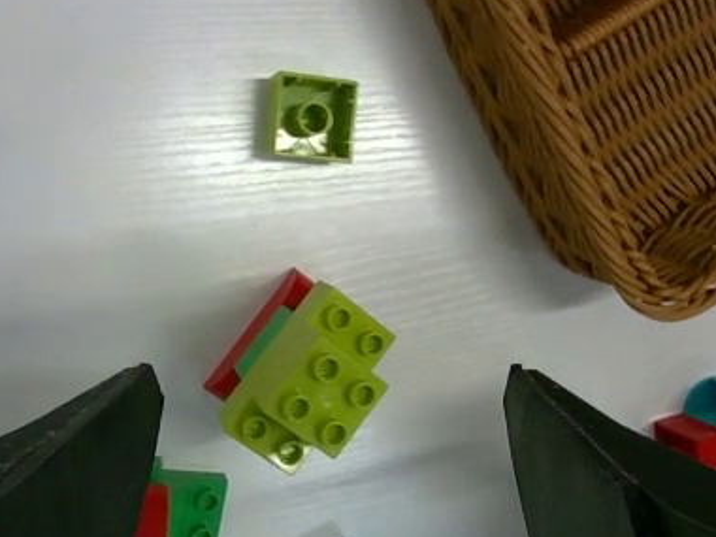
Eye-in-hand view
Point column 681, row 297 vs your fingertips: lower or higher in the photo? Point column 681, row 297 is higher in the photo.
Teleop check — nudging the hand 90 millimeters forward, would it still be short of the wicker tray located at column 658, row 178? yes
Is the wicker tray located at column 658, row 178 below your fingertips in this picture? No.
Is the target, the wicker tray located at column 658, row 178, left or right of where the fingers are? That's right.
